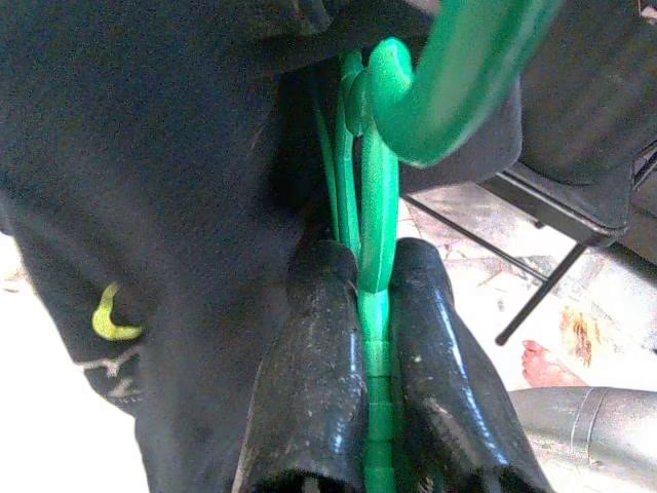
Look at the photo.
From the camera's viewpoint, the closer of point [546, 216] and point [423, 95] is point [423, 95].
In terms of distance to the camera, between point [80, 468] and point [605, 291] the larger belongs to point [605, 291].
Of point [603, 108] and point [590, 323], the shallower in depth is point [603, 108].
The vector from point [485, 57] to point [80, 468] has a length of 846 millimetres.
Point [485, 57] sits 64 millimetres from the camera.
Going straight from point [423, 95] to point [605, 291] covers 1250 millimetres.
